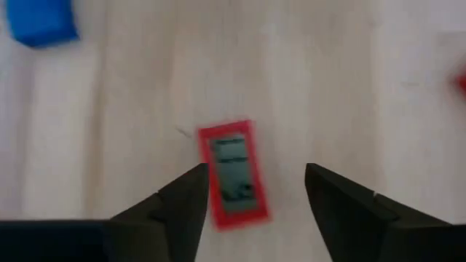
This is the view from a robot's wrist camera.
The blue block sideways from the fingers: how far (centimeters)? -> Left by 13 cm
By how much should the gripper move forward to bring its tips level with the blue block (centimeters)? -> 6 cm
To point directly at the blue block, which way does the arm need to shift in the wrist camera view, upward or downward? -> Up
